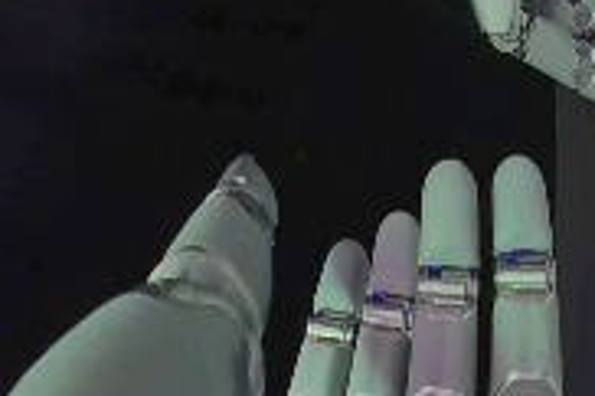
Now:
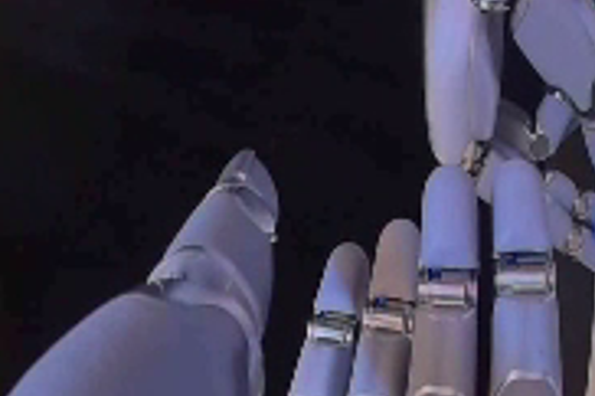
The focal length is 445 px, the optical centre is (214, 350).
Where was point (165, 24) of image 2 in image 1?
[171, 42]
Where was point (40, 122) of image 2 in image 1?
[48, 141]
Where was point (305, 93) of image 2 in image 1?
[311, 111]
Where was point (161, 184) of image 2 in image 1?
[167, 204]
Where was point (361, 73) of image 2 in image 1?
[367, 90]
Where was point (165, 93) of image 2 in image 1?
[171, 112]
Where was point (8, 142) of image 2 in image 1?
[16, 160]
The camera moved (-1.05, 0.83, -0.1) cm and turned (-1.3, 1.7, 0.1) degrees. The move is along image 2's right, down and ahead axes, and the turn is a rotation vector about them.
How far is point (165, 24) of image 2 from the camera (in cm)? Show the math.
Same point in image 1: (171, 42)
Lens distortion: too large to triangulate
Depth ≈ 71.6 cm
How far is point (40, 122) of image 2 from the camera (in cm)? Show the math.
Same point in image 1: (48, 141)
Lens distortion: too large to triangulate
Depth ≈ 74.2 cm
